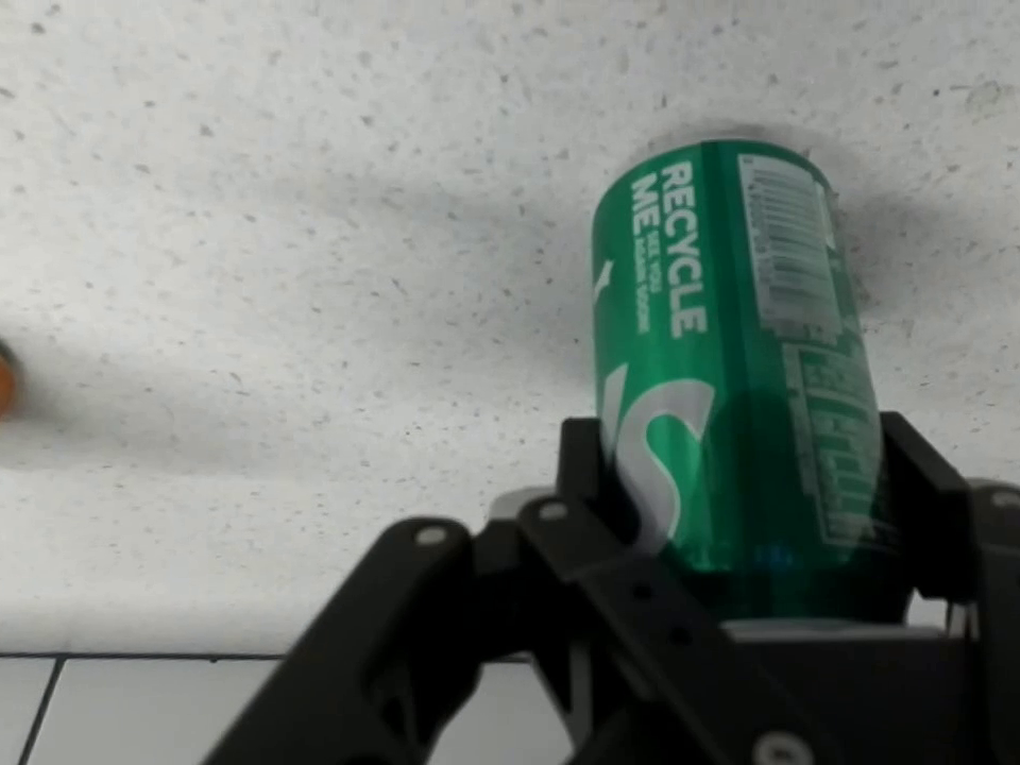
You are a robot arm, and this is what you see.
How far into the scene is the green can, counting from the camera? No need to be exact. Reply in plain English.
It's about 146 mm away.
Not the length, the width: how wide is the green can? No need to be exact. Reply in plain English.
Somewhere near 53 mm.
